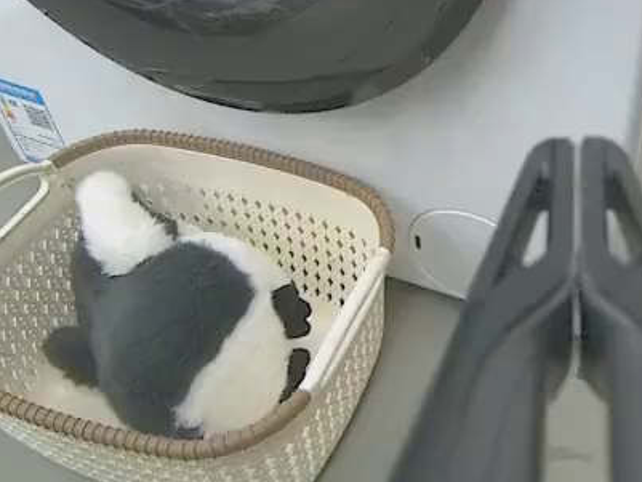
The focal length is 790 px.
For this image, is pixel (525, 122) less than 20 centimetres away from the camera?
Answer:
no
dist pixel (188, 417) to pixel (231, 36)? A rough figure will do.
Answer:
around 26 centimetres
What depth would a depth sensor at the camera report for pixel (42, 258)? A rough figure will do.
Answer:
around 72 centimetres
